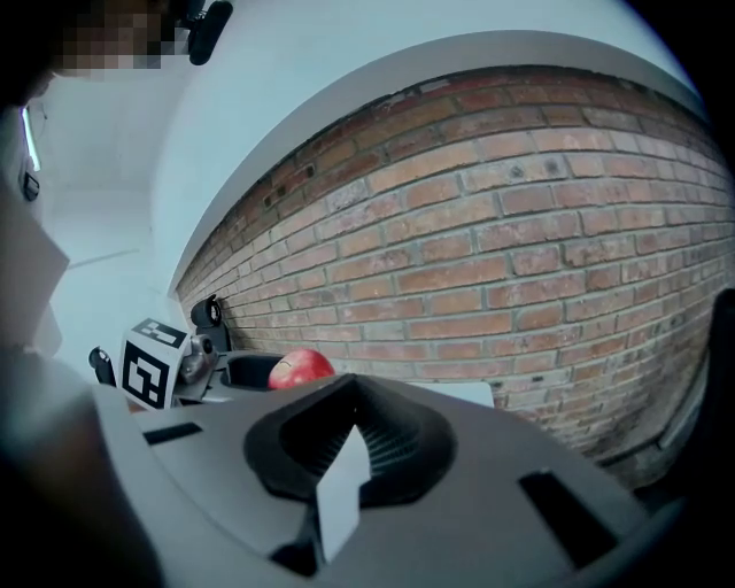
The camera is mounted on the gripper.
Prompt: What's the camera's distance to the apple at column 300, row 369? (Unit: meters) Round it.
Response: around 0.17 meters

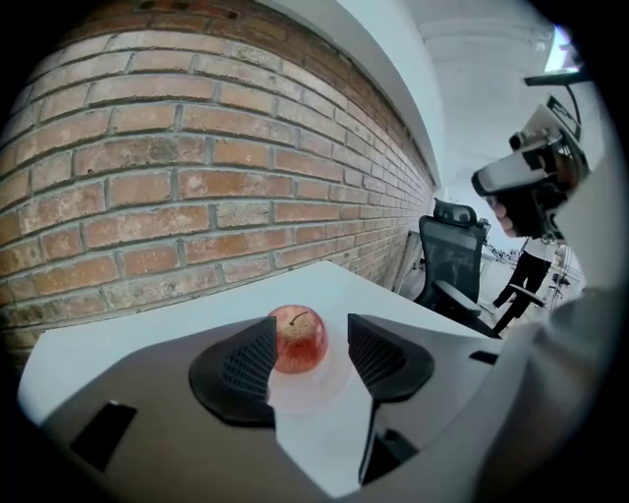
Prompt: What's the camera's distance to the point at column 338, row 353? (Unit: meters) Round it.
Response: around 0.19 meters

